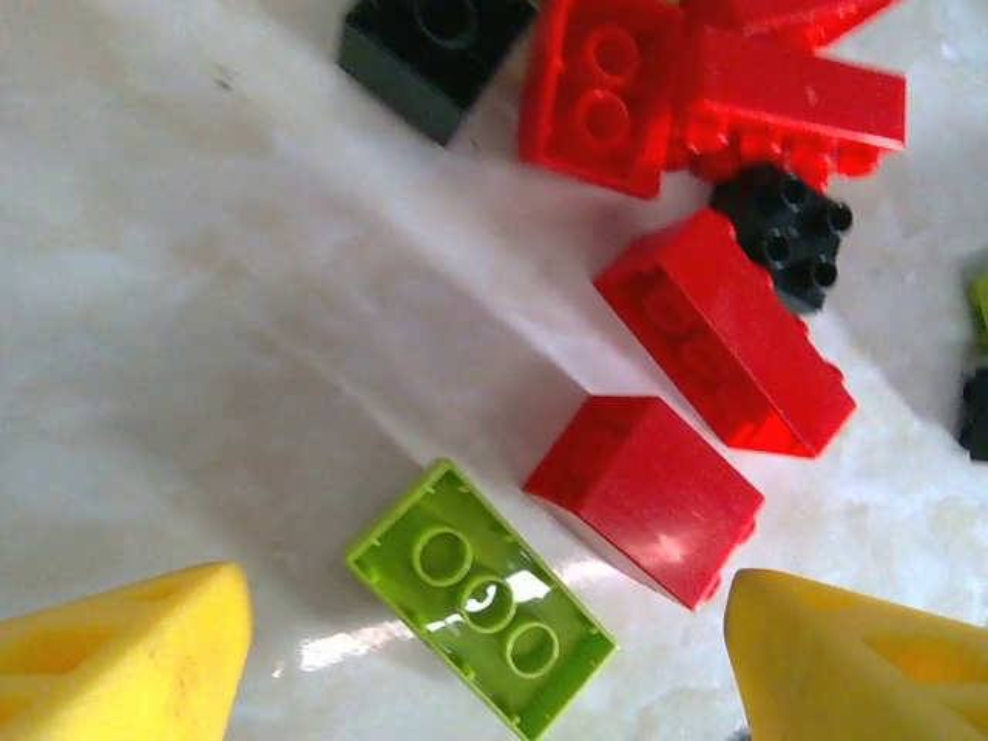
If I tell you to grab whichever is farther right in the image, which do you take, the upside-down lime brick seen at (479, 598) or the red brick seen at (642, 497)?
The red brick.
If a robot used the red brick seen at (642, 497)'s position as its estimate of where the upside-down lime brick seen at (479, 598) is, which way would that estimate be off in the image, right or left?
Right.
